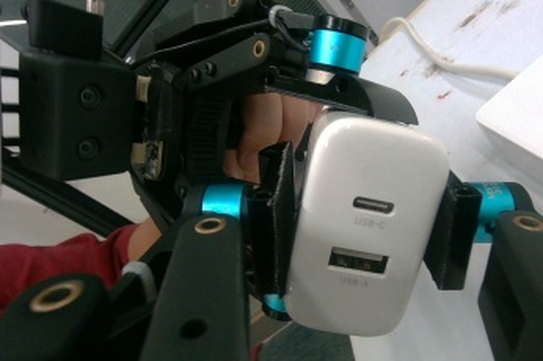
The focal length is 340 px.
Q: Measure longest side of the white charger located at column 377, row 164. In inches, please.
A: 2.3 in, roughly.
